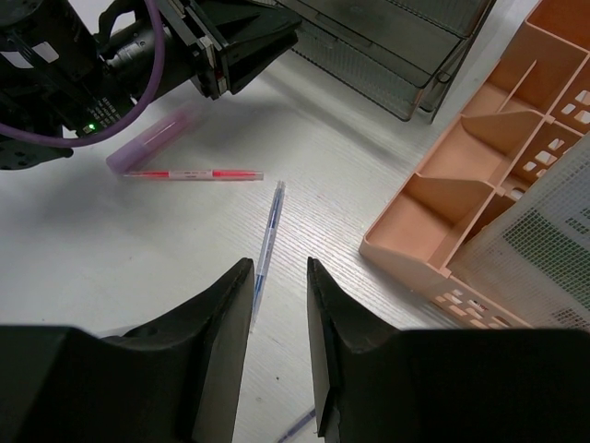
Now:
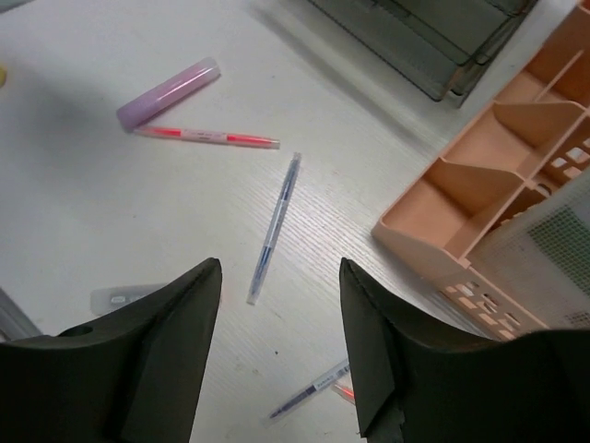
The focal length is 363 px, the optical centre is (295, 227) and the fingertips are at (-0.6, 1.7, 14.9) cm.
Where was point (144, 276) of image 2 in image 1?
[143, 313]
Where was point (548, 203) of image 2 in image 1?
[517, 207]
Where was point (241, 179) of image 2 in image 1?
[229, 212]
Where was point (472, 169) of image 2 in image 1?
[445, 181]
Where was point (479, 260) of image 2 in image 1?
[464, 268]
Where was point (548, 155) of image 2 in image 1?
[513, 161]
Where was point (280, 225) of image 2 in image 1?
[270, 252]
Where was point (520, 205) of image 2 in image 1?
[494, 211]
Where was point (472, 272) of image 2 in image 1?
[453, 281]
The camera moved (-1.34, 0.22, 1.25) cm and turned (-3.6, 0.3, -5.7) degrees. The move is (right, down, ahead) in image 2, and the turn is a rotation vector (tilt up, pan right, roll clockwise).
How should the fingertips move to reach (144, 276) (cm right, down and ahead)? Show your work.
Match in image 1: (143, 313)
Lens distortion: small
With the camera's turn undone = (143, 313) rotated by (3.6, -0.3, 5.7) degrees = (136, 274)
Shift in x = 136 - 144 = -8 px, too small to triangulate
Estimated depth: about 34.2 cm
Right of the camera: about -14.4 cm
Down from the camera: about 4.7 cm
Offset = (right, down, depth) - fingertips = (-14.4, 4.7, 34.2) - (-0.6, 1.7, 14.9) = (-13.8, 3.0, 19.3) cm
Would closing now pinch that exact spot? no
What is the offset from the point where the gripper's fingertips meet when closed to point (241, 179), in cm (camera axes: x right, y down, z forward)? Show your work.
Match in image 1: (229, 212)
Lens distortion: small
With the camera's turn undone = (229, 212) rotated by (3.6, -0.3, 5.7) degrees = (230, 182)
Shift in x = 230 - 241 = -11 px
Pixels from centre = 230 - 295 = -65 px
Depth = (focal length * move right - pixels from centre * move ahead) / shift = (363 * (-1.34) - (-65) * 1.25) / (-11) = (-486.42 - (-81.25)) / (-11) = -405.17 / (-11) = 36.8 cm
Right of the camera = (x - centre x) * depth / focal length = (241 - 295) * 36.8 / 363 = -5.5 cm
Down from the camera = (y - centre y) * depth / focal length = (179 - 227) * 36.8 / 363 = -4.9 cm
Offset = (right, down, depth) - fingertips = (-5.5, -4.9, 36.8) - (-0.6, 1.7, 14.9) = (-4.9, -6.6, 21.9) cm
Would closing now pinch that exact spot? no
